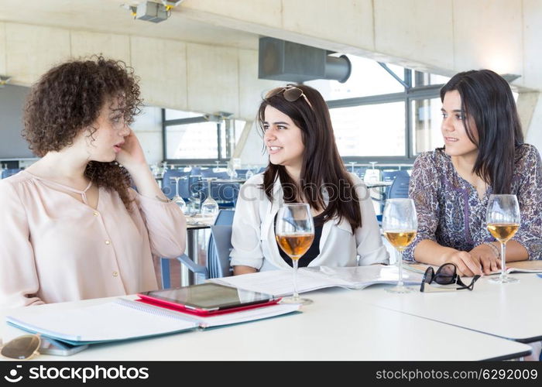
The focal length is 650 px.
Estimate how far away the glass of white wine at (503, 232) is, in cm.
175.4
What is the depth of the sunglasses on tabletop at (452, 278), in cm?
163.1
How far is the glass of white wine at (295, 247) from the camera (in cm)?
151.4
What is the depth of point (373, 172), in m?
8.344
